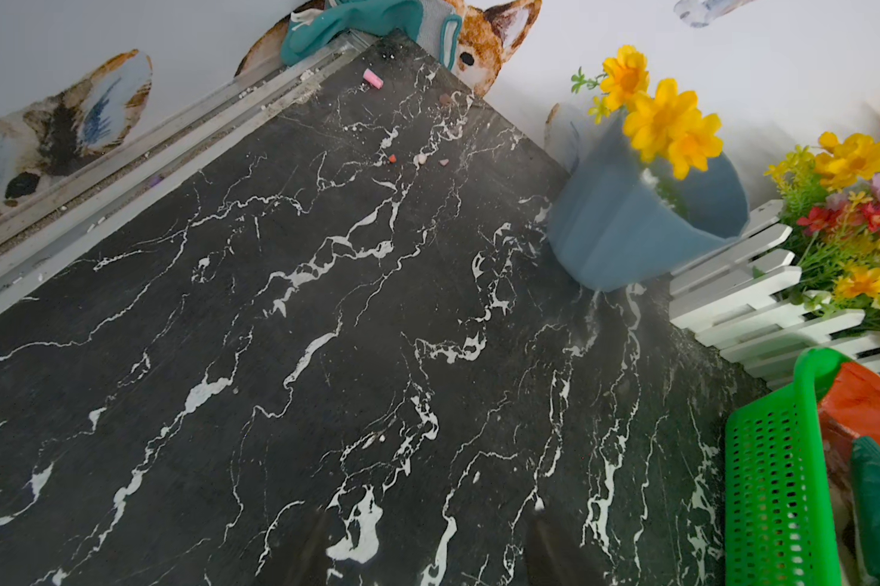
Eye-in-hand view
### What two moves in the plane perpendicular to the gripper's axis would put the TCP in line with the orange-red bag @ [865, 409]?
369 millimetres to the right; 141 millimetres down

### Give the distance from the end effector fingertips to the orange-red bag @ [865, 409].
roughly 445 millimetres

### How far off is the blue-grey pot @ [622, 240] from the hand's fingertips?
roughly 302 millimetres

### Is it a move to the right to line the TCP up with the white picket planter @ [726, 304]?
yes

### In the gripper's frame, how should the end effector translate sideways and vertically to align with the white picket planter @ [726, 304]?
286 millimetres to the right; 88 millimetres down

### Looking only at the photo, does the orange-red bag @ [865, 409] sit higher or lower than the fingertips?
higher

